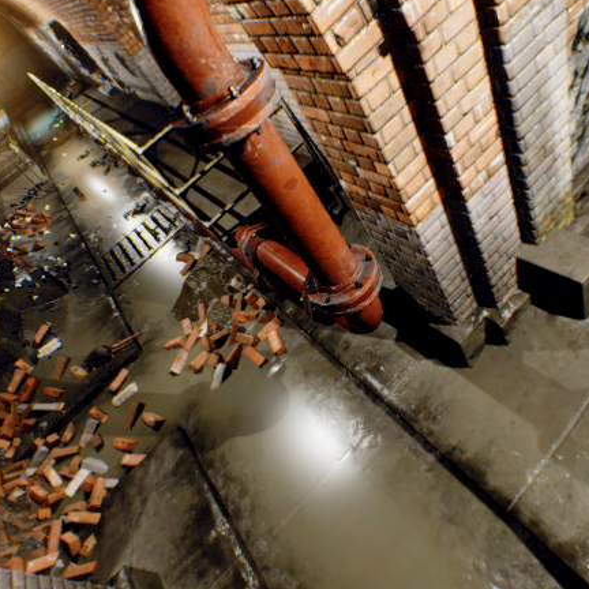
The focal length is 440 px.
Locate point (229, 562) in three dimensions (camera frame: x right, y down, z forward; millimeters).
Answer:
(-498, 2150, 3570)

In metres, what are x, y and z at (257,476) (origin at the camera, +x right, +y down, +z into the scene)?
(-0.32, 1.68, 4.07)

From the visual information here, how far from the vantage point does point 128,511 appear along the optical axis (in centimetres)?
439

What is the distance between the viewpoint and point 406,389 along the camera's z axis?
3.66m

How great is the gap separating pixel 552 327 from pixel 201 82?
2846 millimetres

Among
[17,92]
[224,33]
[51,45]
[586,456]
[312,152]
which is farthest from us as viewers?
[17,92]

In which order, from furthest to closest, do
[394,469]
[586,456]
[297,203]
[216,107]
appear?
[394,469], [586,456], [297,203], [216,107]

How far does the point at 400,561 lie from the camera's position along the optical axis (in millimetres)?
3035

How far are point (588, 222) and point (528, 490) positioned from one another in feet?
6.31

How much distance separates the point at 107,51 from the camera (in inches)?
381

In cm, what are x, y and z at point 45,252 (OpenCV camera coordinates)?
(-514, -87, 978)

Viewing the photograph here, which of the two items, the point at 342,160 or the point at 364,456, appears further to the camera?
the point at 364,456

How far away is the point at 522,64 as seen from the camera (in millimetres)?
2078

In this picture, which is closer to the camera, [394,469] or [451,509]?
[451,509]

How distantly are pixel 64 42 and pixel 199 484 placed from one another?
39.6 ft

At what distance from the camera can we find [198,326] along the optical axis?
18.9 feet

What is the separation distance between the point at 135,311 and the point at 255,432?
3.45 m

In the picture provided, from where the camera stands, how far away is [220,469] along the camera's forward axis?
434 cm

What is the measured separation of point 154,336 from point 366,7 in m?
5.32

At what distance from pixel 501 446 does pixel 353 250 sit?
1.93 m

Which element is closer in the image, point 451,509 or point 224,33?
point 451,509

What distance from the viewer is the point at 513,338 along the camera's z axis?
3222 mm

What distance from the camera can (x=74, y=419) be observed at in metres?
6.04
